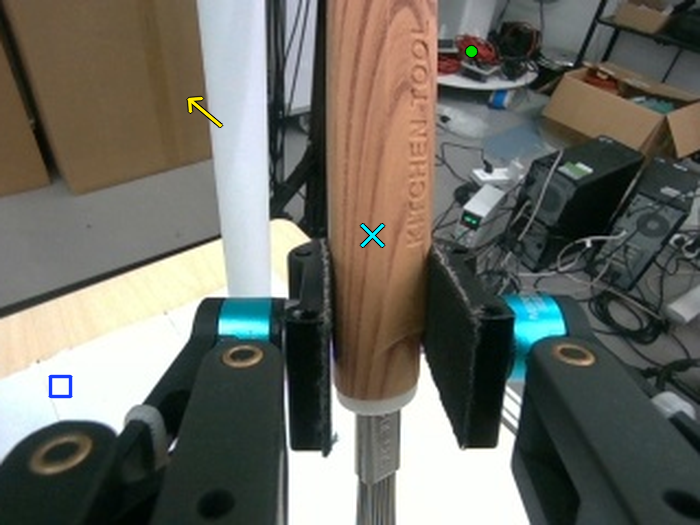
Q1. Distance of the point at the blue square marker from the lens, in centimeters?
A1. 42.6

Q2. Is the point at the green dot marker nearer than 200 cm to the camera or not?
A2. No.

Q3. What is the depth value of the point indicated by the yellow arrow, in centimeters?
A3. 174.7

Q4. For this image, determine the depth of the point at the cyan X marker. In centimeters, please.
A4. 9.5

